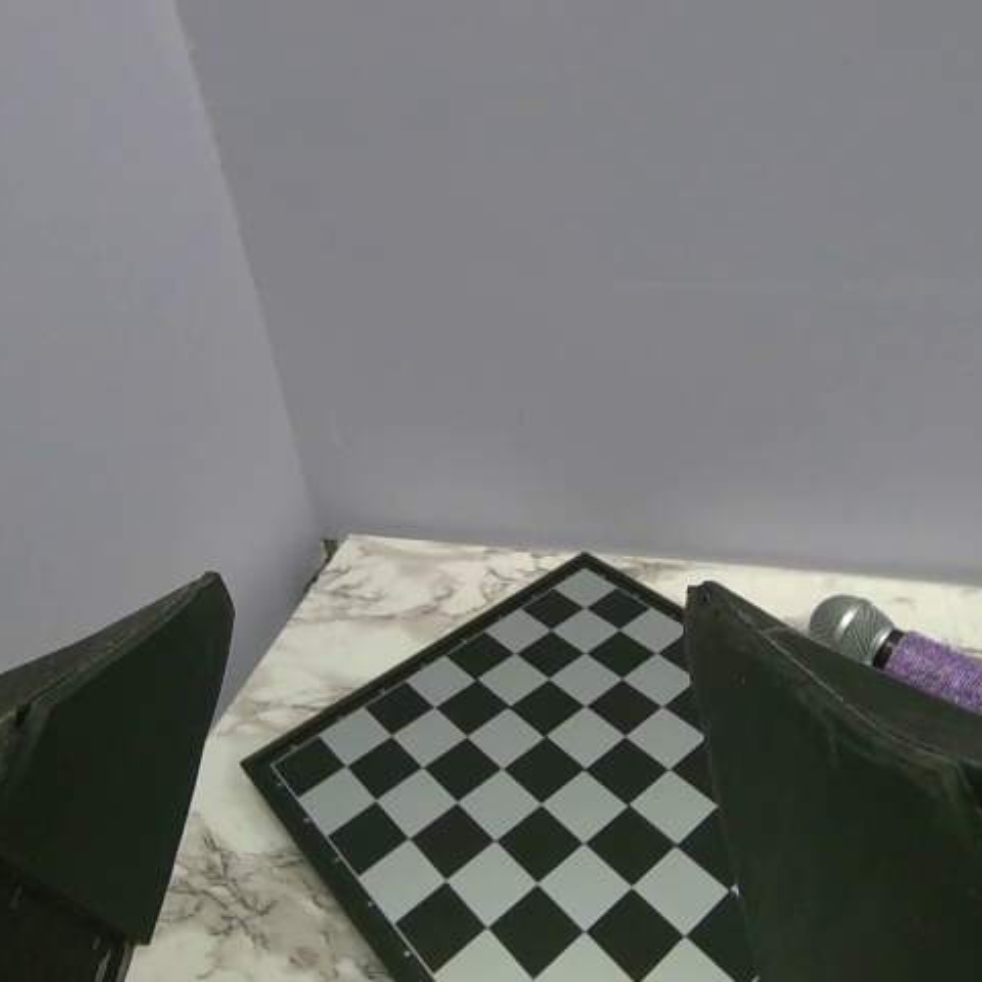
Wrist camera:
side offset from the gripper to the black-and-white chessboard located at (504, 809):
0.016 metres to the right
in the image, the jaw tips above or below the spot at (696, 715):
above
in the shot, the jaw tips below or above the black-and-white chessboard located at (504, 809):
above
